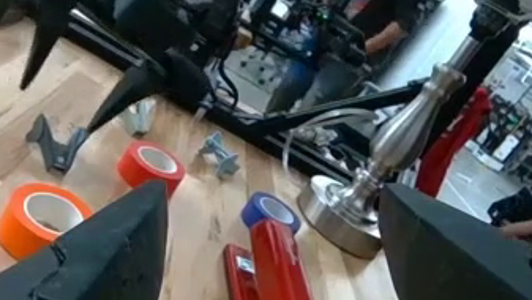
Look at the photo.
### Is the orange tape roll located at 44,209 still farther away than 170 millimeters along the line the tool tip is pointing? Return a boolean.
True

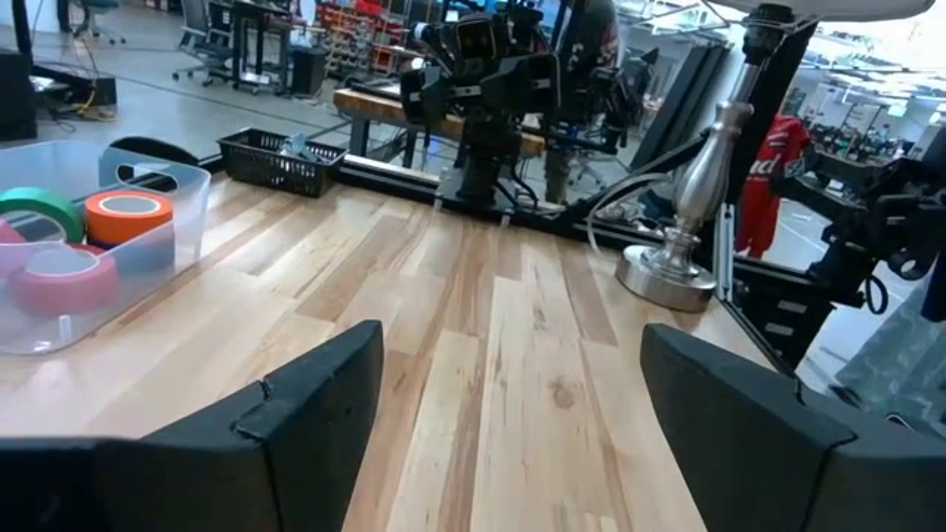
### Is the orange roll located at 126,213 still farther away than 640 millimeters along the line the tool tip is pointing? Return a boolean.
False

